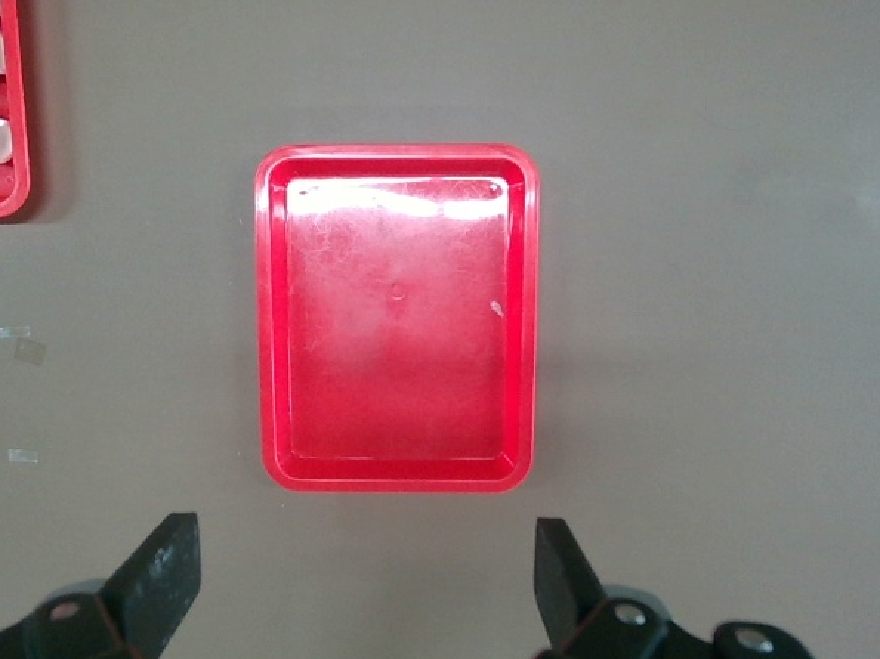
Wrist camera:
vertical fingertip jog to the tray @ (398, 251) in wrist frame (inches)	3.2 up
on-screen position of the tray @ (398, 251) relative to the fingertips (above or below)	above
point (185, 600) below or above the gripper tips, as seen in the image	below
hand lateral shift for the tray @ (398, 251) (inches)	0.1 to the right
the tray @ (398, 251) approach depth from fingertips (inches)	16.4
